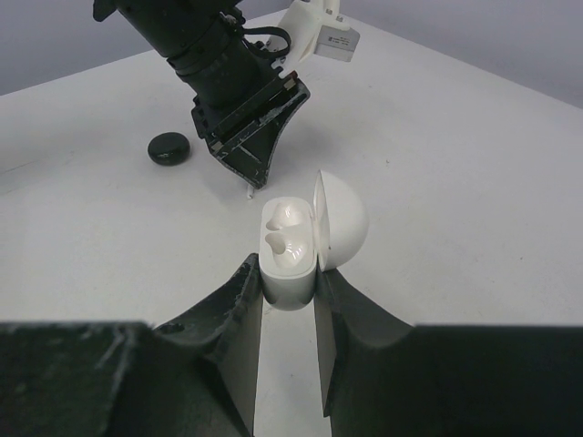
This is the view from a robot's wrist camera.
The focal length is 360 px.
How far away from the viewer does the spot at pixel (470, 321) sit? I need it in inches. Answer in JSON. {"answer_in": 11.1}
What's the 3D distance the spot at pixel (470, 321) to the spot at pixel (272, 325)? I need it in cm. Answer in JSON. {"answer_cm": 15.8}
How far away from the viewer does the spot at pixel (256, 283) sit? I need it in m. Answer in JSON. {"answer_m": 0.115}
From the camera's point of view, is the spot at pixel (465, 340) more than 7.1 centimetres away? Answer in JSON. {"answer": false}
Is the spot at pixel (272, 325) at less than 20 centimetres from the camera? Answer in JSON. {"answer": false}
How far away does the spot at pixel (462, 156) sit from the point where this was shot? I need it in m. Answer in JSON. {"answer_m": 0.418}
